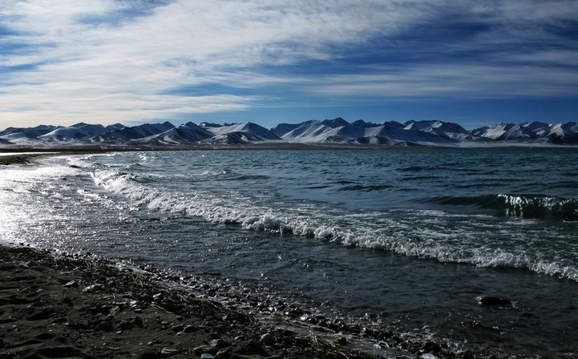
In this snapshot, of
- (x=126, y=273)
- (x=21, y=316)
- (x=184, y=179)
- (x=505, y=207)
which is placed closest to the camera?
(x=21, y=316)

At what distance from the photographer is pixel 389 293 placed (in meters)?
7.29

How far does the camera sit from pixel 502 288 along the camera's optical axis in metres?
7.62

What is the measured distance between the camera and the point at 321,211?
15664 millimetres

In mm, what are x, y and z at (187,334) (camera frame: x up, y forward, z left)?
(-1691, 4918, 1101)

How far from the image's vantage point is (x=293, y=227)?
41.2 ft

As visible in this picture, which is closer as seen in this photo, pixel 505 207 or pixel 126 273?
pixel 126 273

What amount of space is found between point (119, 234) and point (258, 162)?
50.3m

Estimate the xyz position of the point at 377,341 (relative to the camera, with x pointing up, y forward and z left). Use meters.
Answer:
(-1.99, 5.52, -1.09)

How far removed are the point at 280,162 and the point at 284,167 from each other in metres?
13.1

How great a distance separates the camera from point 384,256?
9.79 m

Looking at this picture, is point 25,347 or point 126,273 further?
point 126,273

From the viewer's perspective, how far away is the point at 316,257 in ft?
32.0

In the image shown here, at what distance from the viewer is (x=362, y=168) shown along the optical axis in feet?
143

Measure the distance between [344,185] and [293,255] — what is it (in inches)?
617

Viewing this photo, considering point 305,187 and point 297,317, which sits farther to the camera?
point 305,187

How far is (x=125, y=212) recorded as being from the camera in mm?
15797

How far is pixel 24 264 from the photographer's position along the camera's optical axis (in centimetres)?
777

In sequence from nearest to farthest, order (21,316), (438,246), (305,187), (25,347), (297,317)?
(25,347)
(21,316)
(297,317)
(438,246)
(305,187)

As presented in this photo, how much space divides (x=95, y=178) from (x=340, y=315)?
93.8 ft

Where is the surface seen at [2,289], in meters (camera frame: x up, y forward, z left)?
(-1.51, 6.19, 3.93)

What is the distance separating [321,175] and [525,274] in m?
25.4

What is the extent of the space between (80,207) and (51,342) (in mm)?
13099
